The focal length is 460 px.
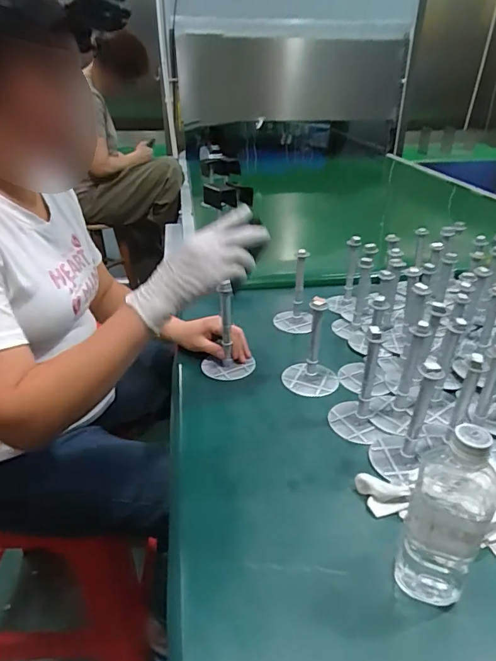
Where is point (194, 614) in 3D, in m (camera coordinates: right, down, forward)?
(-0.054, 0.283, 0.457)

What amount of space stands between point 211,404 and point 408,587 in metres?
0.39

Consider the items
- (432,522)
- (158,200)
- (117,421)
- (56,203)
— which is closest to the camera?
(432,522)

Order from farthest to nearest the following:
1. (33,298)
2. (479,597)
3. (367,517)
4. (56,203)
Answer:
(56,203)
(33,298)
(367,517)
(479,597)

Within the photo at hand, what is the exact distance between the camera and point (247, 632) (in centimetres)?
44.1

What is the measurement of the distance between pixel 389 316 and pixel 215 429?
1.486ft

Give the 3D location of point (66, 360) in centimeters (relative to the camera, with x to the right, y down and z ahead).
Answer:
(-22.8, 3.8, 57.5)

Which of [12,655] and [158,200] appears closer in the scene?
[12,655]

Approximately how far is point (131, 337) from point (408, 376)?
1.307 feet

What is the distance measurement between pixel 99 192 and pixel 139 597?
154.9 cm

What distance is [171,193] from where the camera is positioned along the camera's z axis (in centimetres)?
203.7

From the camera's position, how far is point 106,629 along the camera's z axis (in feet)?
3.31

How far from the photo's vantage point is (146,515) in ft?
2.32

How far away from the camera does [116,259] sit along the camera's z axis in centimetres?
218.7

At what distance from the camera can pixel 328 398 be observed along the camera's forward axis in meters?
0.75

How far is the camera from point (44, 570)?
1247 millimetres

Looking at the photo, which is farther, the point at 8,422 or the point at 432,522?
the point at 8,422

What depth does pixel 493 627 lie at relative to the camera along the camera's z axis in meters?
0.45

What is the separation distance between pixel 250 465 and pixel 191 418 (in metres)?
0.15

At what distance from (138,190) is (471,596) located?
184.8cm

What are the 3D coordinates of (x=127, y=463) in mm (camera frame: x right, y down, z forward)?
(-193, 212, 731)

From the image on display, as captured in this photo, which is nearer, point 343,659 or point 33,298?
point 343,659

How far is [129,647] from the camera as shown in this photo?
1.01m
